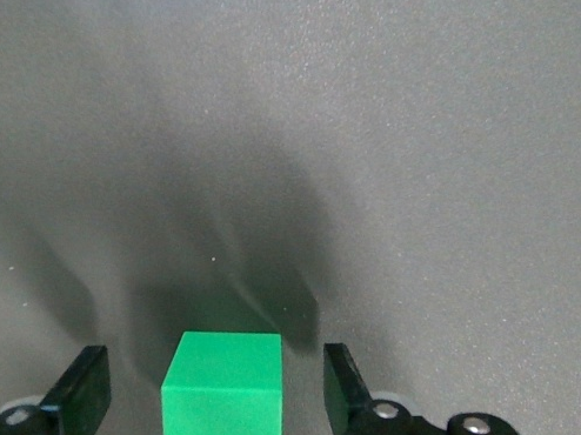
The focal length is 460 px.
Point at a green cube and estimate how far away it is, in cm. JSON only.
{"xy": [222, 383], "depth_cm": 12.7}
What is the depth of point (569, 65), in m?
0.14
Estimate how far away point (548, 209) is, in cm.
14.3
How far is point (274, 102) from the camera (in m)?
0.14
